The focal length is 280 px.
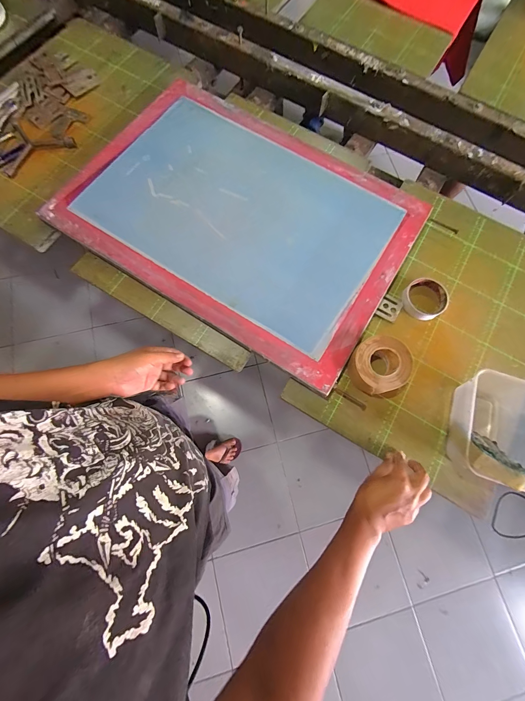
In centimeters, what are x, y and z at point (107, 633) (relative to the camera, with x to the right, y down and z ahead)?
(-9.8, 17.8, 17.5)

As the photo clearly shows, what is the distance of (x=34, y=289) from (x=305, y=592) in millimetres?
1892

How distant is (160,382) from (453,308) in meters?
0.593

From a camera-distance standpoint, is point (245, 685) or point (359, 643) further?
point (359, 643)

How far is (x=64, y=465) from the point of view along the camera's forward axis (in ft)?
0.790

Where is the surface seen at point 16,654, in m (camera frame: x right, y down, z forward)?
(-0.123, 0.151, 0.138)

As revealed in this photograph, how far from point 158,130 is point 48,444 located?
0.700m

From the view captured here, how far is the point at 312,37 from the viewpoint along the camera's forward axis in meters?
0.700

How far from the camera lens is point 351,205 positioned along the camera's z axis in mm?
594

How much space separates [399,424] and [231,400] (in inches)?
39.16

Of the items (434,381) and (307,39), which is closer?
(434,381)

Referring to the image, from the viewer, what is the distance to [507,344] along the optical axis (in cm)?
54.8

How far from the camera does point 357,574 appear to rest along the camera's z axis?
1.176 ft

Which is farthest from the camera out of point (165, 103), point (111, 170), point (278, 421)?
point (278, 421)

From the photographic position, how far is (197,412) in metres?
1.395

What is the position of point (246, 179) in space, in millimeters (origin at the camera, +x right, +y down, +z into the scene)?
(-33, -357, 580)

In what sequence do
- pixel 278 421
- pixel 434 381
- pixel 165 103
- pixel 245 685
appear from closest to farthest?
pixel 245 685
pixel 434 381
pixel 165 103
pixel 278 421

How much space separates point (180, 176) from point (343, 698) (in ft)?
7.038

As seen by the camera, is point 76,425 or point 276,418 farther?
point 276,418

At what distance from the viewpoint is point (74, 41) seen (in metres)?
0.710

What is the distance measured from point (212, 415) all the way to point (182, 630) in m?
1.173

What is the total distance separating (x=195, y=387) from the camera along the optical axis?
4.684ft

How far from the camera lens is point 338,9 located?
0.804 meters
